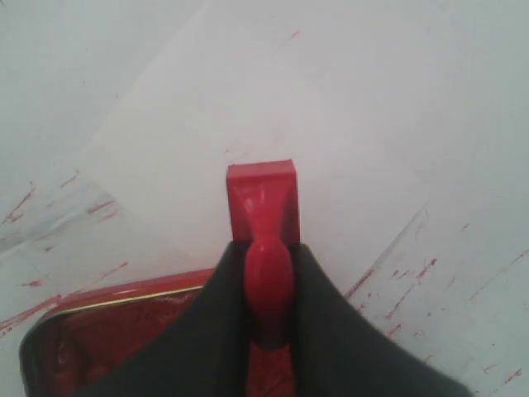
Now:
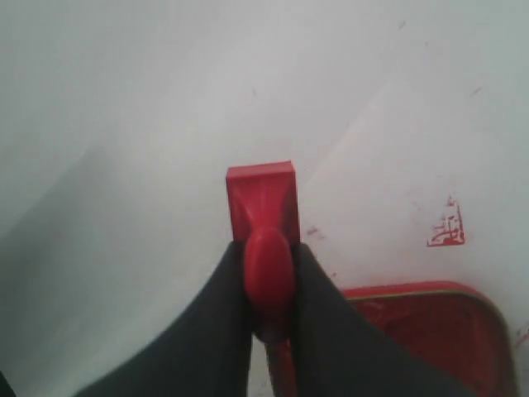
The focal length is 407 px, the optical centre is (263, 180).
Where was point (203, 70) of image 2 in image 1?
out of view
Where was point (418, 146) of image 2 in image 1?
[228, 89]
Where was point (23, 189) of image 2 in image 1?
out of view
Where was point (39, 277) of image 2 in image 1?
out of view
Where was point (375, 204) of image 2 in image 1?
[175, 160]
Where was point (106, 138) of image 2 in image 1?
out of view
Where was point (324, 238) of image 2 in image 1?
[108, 204]
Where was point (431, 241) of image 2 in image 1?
hidden
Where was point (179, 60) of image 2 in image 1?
out of view
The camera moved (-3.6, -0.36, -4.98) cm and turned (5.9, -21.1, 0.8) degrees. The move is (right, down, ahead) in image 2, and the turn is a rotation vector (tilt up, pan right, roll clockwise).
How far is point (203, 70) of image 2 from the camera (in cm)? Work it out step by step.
Match in image 1: out of view, so can't triangulate
Depth by eye ~ 27.9 cm
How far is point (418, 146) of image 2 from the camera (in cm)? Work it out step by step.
Match in image 1: (228, 89)
Lens distortion: small
Corrected for the turn = (228, 89) rotated by (-5.9, 21.1, -0.8) degrees = (379, 130)
Parallax in x = 379 - 418 = -39 px
Pixels from centre = 379 - 263 = 116 px
Depth = (focal length * move right - pixels from centre * move ahead) / parallax = (407 * (-3.6) - 116 * (-4.98)) / (-39) = (-1465.2 - (-577.68)) / (-39) = -887.52 / (-39) = 22.8 cm
